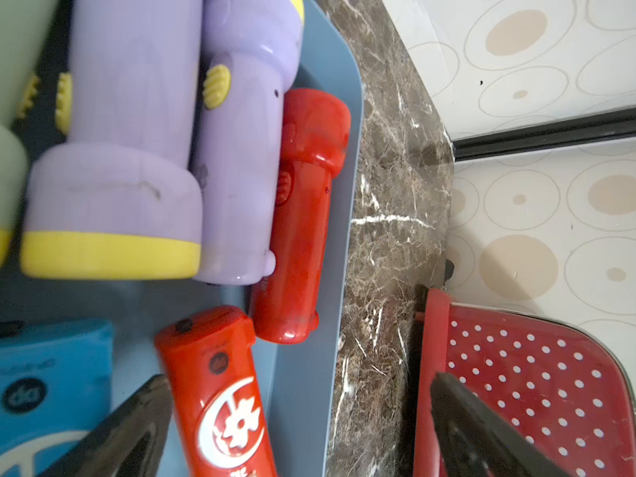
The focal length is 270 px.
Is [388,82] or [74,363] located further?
[388,82]

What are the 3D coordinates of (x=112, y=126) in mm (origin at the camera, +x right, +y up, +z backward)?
(-58, 30, -72)

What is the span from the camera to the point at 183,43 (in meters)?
0.087

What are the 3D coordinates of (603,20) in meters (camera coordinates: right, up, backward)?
(0.311, 0.223, -0.314)

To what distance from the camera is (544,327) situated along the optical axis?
301 mm

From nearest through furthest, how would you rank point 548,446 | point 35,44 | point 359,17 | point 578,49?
point 35,44, point 359,17, point 548,446, point 578,49

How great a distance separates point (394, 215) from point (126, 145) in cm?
27.4

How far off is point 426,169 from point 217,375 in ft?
1.227

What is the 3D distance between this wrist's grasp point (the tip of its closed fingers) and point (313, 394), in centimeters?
6.8

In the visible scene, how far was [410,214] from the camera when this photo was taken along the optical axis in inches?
13.59

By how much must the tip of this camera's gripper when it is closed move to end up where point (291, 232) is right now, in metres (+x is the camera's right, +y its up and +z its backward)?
(-0.007, 0.053, -0.038)

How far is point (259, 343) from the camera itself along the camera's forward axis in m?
0.158

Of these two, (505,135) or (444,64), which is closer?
(444,64)

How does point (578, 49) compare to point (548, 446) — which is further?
point (578, 49)

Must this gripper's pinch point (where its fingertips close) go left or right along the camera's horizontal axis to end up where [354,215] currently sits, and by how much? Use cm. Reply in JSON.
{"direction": "right", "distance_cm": 3.9}

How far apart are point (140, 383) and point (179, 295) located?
3.7cm

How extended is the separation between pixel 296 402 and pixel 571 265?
496mm

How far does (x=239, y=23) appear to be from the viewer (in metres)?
0.101

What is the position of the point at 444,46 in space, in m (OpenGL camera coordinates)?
(0.165, 0.238, -0.366)

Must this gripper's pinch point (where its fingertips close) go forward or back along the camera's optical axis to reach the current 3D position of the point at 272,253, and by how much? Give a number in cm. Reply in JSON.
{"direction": "forward", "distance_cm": 3.3}

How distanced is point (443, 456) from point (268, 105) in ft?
0.435

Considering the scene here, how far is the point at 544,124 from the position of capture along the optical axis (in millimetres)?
478

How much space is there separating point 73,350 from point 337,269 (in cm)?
11.8

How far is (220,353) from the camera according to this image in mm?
101

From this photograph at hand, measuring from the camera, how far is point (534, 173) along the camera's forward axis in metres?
0.497

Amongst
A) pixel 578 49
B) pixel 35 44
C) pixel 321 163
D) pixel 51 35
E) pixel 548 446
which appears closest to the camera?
pixel 35 44

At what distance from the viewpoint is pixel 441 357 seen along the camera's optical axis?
330 millimetres
